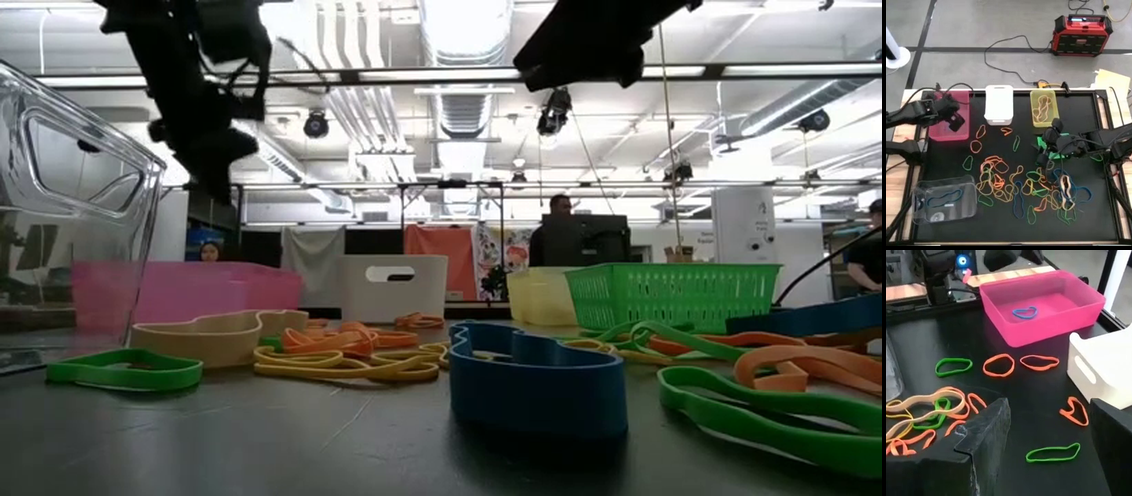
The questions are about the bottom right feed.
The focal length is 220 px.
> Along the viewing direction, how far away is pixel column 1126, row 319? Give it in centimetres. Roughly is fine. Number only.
200
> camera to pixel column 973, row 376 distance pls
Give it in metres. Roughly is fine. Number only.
0.42
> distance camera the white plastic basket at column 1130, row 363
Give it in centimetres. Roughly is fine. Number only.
43
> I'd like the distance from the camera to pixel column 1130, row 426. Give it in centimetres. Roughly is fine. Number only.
7
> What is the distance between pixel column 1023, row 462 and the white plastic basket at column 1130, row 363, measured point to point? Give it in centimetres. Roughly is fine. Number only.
29
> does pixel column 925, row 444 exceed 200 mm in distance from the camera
yes
